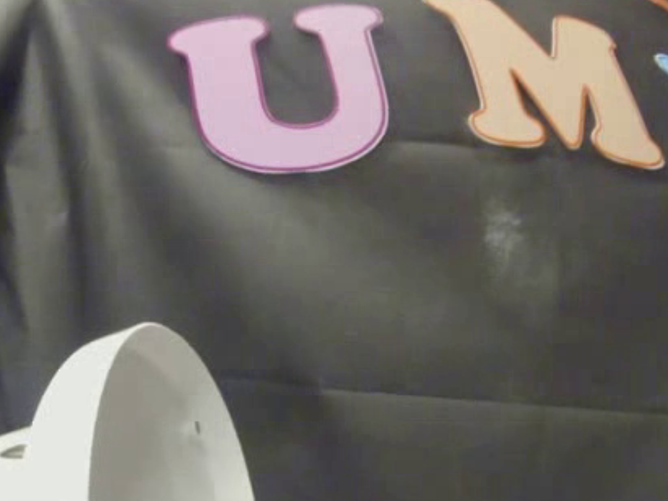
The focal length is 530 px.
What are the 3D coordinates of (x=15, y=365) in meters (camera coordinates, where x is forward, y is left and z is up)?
(0.587, 0.411, -0.159)

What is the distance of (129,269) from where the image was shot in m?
0.754

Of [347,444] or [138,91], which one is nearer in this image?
[347,444]

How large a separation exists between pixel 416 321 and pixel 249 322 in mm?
239

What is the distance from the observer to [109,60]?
860 millimetres

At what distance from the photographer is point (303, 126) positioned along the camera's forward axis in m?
0.817

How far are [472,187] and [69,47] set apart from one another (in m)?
0.721

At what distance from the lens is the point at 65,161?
2.464 feet

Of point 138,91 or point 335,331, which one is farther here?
point 138,91

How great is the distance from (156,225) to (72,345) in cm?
25.4

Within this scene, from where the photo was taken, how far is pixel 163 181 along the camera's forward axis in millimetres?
809

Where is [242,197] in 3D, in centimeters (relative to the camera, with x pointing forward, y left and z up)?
(80.2, 13.1, 9.2)

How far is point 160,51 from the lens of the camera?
0.867m

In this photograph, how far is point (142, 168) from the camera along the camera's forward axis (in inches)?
31.95

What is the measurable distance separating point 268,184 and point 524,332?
438 millimetres

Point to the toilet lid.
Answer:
[135,480]

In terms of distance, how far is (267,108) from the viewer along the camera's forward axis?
0.828m
